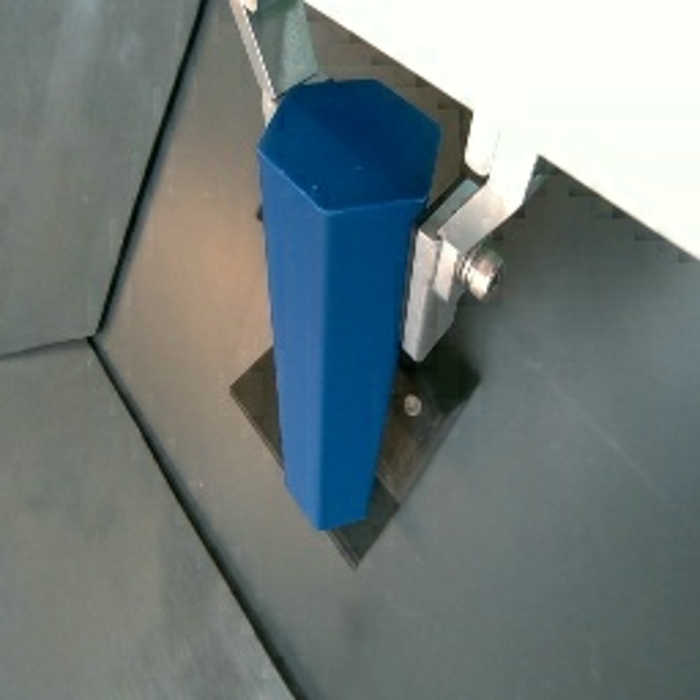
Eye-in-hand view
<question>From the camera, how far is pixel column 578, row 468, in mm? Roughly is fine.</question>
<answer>221 mm</answer>
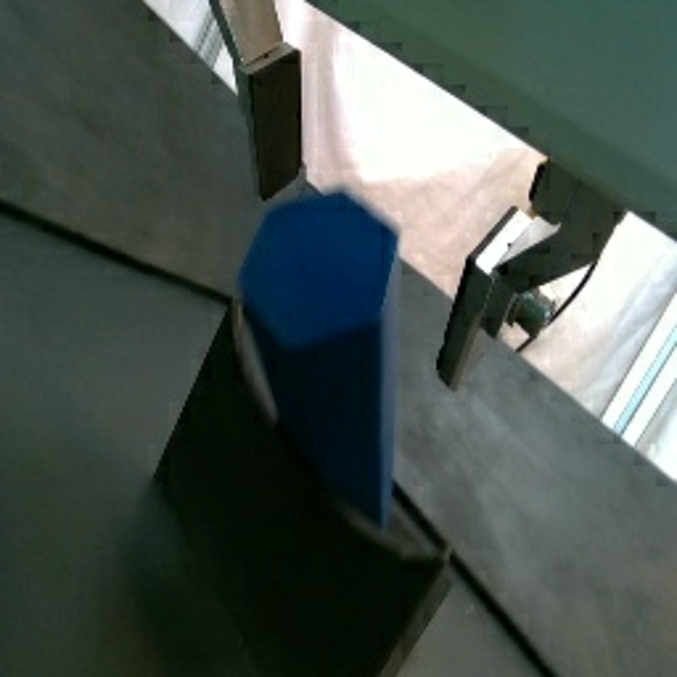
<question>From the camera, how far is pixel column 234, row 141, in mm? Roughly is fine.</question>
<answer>503 mm</answer>
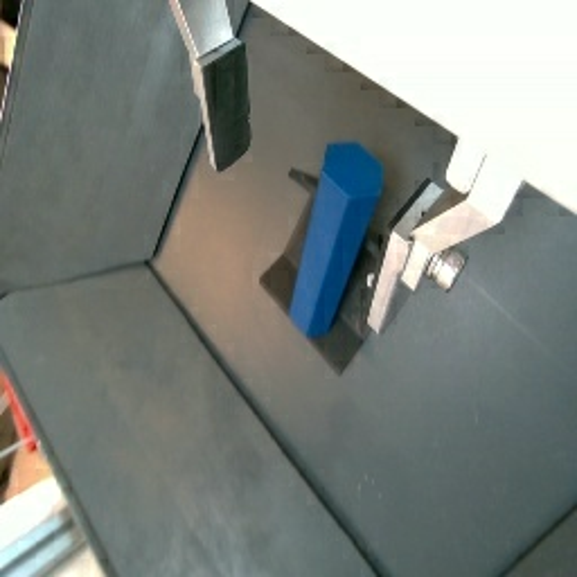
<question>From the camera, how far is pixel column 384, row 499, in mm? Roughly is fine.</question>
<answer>386 mm</answer>
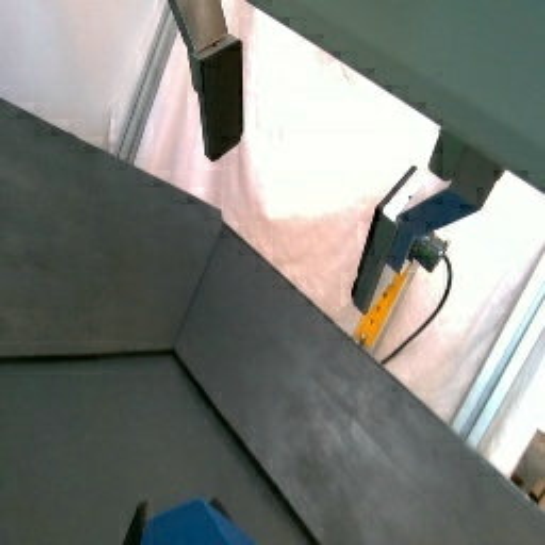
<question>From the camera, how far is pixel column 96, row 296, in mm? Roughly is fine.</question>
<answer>411 mm</answer>
